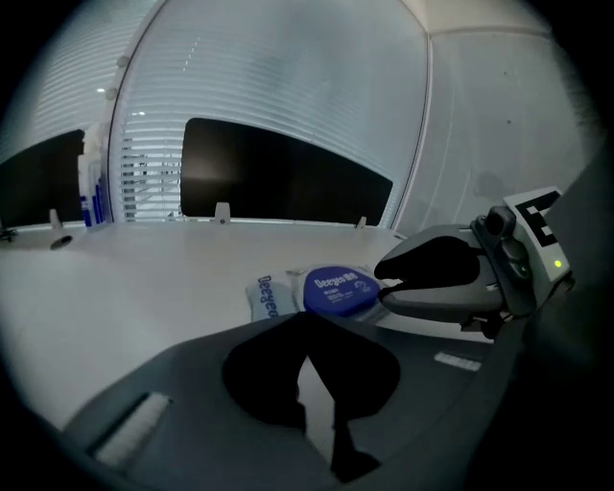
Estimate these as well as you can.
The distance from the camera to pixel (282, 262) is 10.4in.
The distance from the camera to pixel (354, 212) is 22.4in.
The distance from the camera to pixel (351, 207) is 21.6in.
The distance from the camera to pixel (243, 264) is 9.0in.
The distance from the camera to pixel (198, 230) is 11.4in.
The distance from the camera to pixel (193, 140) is 9.0in.
